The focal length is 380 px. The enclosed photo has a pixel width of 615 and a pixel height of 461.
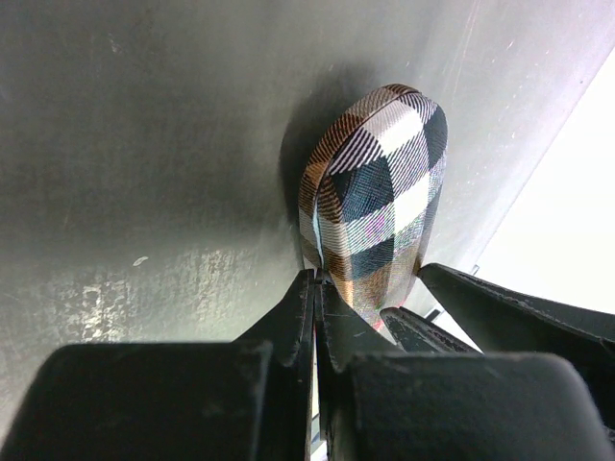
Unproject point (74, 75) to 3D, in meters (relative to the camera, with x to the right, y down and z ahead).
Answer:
(-0.044, -0.029, 0.068)

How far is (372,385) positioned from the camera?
32mm

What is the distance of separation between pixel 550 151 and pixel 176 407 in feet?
2.59

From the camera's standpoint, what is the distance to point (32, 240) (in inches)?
3.10

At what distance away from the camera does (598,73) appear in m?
0.58

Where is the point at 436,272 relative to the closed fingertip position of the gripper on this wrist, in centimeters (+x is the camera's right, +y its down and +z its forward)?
(5.9, 0.1, 3.1)

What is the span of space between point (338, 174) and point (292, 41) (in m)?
0.04

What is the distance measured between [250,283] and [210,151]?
6.8 cm

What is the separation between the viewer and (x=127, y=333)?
11.6 cm

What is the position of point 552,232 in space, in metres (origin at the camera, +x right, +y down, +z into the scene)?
(0.454, 0.003, 0.704)

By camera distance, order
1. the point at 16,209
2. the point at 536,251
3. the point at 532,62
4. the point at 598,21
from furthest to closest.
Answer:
the point at 536,251, the point at 598,21, the point at 532,62, the point at 16,209

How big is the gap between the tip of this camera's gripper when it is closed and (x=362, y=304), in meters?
0.03

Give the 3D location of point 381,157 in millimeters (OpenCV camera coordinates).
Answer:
(21, -22, 112)

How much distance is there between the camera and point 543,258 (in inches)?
28.56

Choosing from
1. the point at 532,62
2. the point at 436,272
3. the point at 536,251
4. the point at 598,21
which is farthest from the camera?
the point at 536,251

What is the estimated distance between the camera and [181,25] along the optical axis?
0.253ft

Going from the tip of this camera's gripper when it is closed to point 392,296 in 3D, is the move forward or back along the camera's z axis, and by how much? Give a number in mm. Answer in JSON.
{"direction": "forward", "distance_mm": 21}

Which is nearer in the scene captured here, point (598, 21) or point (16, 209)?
point (16, 209)

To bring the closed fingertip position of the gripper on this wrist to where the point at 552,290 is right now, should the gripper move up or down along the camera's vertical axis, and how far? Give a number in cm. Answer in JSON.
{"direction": "down", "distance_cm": 9.7}

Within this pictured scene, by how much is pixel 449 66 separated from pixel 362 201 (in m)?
0.11

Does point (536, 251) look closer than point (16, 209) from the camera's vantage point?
No

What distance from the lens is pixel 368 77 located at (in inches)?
5.34

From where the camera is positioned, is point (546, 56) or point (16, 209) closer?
point (16, 209)

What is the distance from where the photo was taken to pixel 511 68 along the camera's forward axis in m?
0.25

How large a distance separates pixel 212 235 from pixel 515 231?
2.508 feet

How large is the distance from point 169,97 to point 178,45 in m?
0.01

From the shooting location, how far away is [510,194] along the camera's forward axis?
0.58 metres
